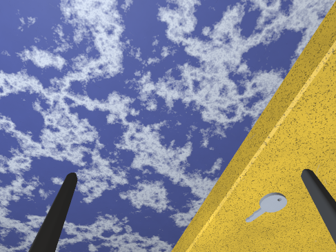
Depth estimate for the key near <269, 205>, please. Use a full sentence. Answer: The key near <269, 205> has a depth from the camera of 258mm.
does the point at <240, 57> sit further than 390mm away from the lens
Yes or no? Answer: yes
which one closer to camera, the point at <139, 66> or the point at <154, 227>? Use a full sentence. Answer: Weighing the point at <139, 66> against the point at <154, 227> for camera distance, the nearer is the point at <139, 66>.
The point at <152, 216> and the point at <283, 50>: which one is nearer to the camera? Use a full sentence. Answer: Looking at the point at <152, 216> and the point at <283, 50>, the camera sits closer to the point at <283, 50>.
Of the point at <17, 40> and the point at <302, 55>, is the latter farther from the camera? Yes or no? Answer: no
